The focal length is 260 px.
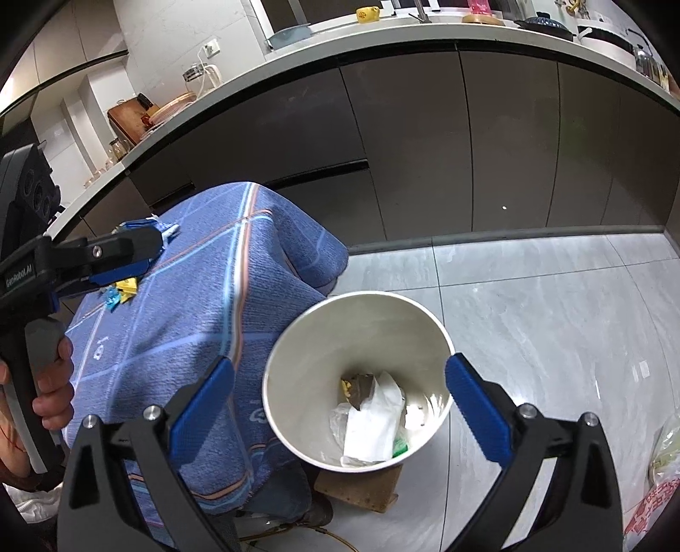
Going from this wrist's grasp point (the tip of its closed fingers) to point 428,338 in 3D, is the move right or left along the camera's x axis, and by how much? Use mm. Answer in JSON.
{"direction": "right", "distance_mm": 96}

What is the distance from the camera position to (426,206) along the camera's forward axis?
841 millimetres

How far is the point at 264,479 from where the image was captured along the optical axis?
0.797 feet

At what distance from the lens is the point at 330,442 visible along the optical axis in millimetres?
341

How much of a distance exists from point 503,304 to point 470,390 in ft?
2.595

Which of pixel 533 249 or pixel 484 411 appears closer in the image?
pixel 484 411

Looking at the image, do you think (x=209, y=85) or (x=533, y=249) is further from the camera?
(x=209, y=85)

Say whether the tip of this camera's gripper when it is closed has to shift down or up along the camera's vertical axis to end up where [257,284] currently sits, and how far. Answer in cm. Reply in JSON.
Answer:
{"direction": "up", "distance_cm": 3.5}

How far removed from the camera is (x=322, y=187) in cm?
84.4

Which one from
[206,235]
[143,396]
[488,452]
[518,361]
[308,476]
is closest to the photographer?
[488,452]

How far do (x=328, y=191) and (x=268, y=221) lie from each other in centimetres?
60.6

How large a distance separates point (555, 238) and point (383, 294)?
39.59 inches

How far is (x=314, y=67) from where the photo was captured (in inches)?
21.01

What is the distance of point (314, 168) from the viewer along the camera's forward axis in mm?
791

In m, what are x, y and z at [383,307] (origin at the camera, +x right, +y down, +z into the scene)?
(0.050, 0.028, 0.301)

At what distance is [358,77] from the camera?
0.545m

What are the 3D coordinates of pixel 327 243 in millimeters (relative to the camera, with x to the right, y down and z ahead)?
(-24, -70, 462)

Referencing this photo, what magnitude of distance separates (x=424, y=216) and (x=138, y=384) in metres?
0.914

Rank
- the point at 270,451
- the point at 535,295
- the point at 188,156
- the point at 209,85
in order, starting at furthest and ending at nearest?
the point at 209,85, the point at 188,156, the point at 535,295, the point at 270,451

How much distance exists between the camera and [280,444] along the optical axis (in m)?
0.287

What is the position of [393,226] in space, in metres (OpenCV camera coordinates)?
(0.192, -0.205, 0.932)

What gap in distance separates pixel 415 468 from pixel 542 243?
0.918m

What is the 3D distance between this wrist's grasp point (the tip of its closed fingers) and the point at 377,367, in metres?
0.300

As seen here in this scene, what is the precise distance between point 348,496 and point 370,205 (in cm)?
83.5

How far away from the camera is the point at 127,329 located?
238 millimetres

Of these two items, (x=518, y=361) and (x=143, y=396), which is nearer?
(x=143, y=396)

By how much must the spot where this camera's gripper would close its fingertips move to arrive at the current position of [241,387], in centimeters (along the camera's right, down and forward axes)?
(-10.0, 6.7, 10.3)
